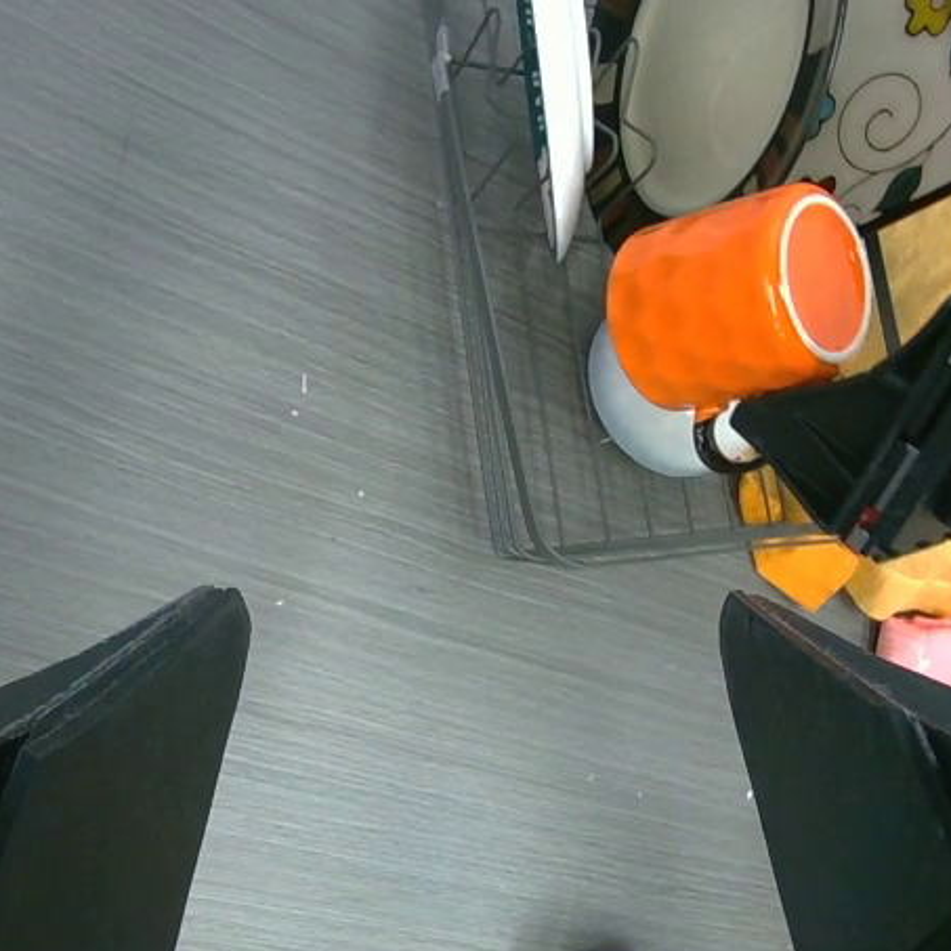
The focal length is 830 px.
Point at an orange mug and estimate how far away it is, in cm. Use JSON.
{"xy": [740, 299], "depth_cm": 32.8}
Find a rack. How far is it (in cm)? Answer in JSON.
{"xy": [567, 498], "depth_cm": 50.0}
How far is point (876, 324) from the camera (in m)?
0.490
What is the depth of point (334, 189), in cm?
47.3
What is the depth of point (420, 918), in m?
0.425
